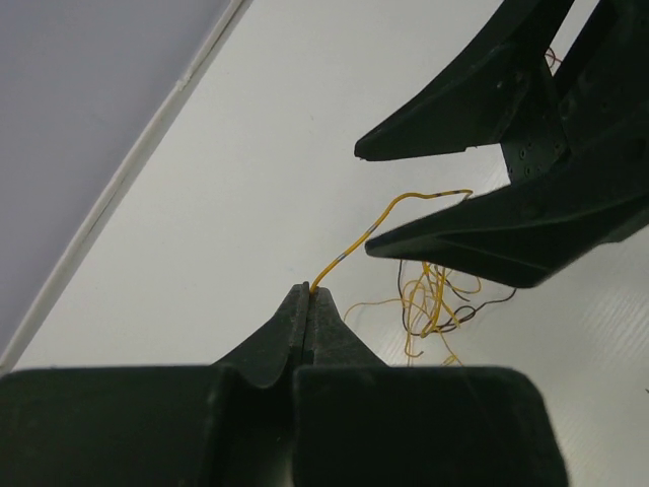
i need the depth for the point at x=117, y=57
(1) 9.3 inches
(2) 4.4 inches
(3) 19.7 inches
(3)
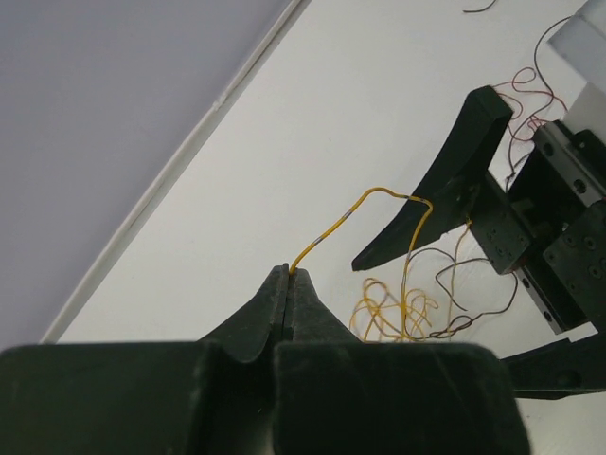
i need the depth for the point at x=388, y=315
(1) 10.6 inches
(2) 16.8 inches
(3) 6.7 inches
(2)
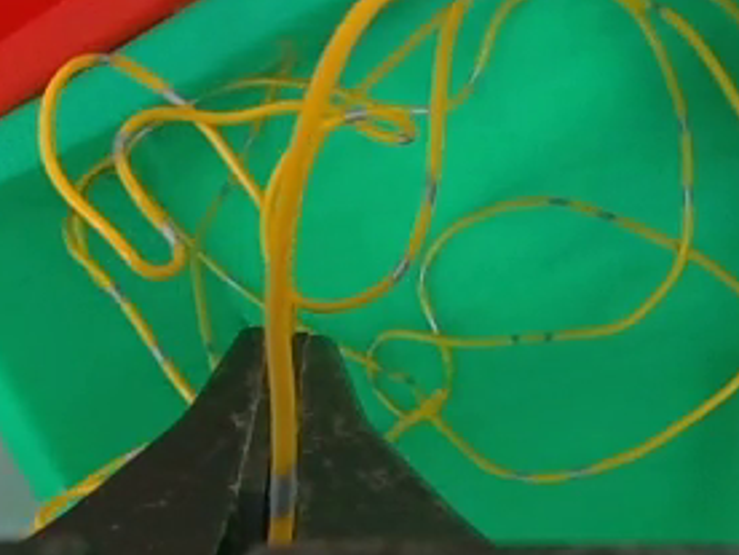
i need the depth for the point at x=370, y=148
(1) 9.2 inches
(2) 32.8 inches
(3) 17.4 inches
(1)
